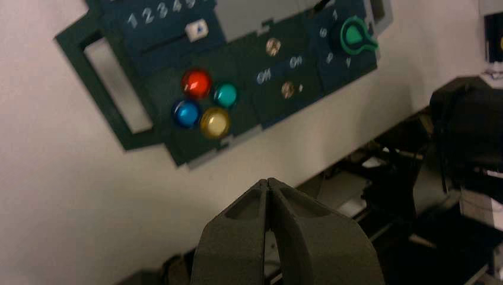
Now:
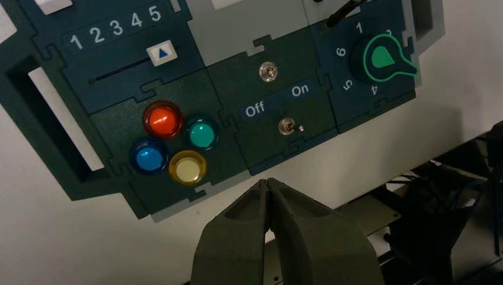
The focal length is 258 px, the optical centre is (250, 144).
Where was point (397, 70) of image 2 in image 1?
[365, 43]
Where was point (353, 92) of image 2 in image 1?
[334, 63]
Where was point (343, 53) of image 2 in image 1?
[325, 32]
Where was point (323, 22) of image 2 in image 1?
[310, 9]
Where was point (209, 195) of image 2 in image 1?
[231, 146]
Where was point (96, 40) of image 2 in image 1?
[148, 18]
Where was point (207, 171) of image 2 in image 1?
[230, 126]
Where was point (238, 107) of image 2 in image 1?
[252, 74]
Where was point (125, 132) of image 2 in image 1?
[168, 93]
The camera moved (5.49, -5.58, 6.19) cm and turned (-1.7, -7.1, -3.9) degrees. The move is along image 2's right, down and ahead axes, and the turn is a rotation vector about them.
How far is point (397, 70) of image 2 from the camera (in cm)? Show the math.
In image 1: (365, 43)
Lens distortion: small
With the camera's turn undone = (365, 43) rotated by (1.7, 7.1, 3.9) degrees = (415, 37)
Disparity in y = 37 − 70 = -33 px
Pixels from centre = 37 − 144 = -107 px
Depth = (focal length × move down − pixels from centre × move ahead) / disparity = (258 × (-5.58) − (-107) × 6.19) / (-33) = (-1439.64 − (-662.33)) / (-33) = -777.31 / (-33) = 23.6 cm
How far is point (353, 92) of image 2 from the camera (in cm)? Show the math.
In image 1: (334, 63)
Lens distortion: small
With the camera's turn undone = (334, 63) rotated by (1.7, 7.1, 3.9) degrees = (378, 57)
Disparity in y = 57 − 92 = -35 px
Pixels from centre = 57 − 144 = -87 px
Depth = (focal length × move down − pixels from centre × move ahead) / disparity = (258 × (-5.58) − (-87) × 6.19) / (-35) = (-1439.64 − (-538.53)) / (-35) = -901.11 / (-35) = 25.7 cm
